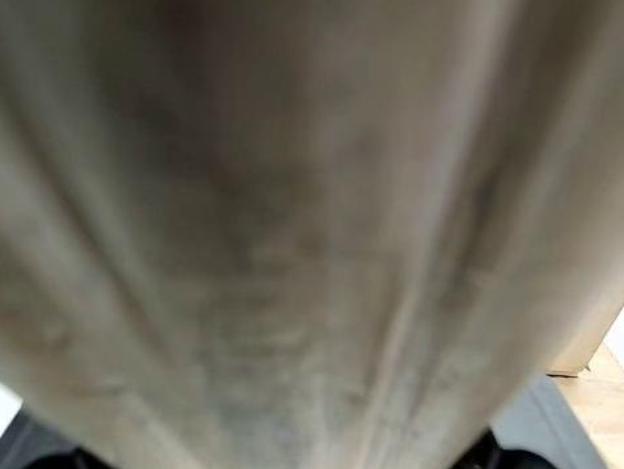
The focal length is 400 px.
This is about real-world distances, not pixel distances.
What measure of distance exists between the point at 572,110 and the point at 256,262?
1.53 inches

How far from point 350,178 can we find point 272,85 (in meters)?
0.013

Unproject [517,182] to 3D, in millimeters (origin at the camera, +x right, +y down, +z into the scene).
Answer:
(23, -6, 48)

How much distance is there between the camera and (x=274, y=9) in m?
0.040

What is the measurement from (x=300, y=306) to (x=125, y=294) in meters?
0.021

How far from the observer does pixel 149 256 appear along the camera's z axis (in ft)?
0.152

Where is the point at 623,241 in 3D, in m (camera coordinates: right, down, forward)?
(0.042, 0.001, 0.057)

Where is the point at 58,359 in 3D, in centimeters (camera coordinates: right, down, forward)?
(-3.2, 1.6, 4.8)

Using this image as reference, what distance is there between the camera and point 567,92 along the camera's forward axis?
46 millimetres

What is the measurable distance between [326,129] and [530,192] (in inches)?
0.98

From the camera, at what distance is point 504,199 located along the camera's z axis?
0.158 ft

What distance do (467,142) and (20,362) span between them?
61 mm

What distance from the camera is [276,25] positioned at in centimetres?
4.0

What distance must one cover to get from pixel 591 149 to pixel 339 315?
0.035 m

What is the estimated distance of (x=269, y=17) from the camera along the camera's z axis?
40mm

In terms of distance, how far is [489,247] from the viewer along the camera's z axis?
5.0 centimetres

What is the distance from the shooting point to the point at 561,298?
0.056 metres

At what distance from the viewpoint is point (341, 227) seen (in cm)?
4.7
